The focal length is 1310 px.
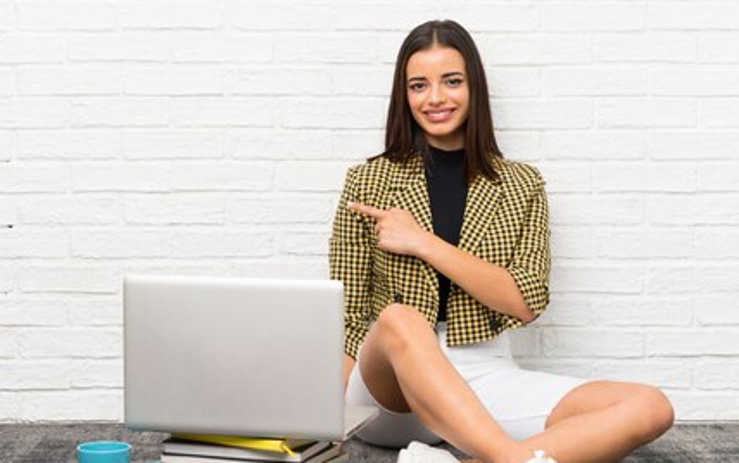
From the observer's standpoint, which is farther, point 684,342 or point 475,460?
point 684,342

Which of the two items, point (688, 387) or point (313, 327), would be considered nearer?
point (313, 327)

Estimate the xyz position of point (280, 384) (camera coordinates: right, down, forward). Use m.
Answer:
(-0.16, 0.27, 2.30)

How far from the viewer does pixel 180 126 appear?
3.21 metres

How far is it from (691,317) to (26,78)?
1759 mm

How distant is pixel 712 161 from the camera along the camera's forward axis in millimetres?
3296

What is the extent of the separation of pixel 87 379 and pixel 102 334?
12 cm

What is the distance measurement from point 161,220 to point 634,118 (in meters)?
1.20

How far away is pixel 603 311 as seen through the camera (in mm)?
3297

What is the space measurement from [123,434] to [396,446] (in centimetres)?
67

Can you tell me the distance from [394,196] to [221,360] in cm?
79

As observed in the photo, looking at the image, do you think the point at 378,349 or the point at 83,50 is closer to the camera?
the point at 378,349

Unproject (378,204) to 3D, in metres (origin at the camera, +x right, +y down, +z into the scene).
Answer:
(0.02, -0.06, 2.98)

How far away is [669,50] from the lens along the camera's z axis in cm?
327

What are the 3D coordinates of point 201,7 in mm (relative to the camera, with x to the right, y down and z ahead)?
(-413, -548, 3196)

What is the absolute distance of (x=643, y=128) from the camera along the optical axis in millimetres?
3273

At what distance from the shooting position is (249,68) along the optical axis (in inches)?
126

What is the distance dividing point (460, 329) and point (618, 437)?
0.46 metres

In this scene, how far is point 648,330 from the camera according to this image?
3310mm

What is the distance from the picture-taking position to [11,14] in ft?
10.5

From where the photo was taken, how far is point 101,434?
3.15 metres
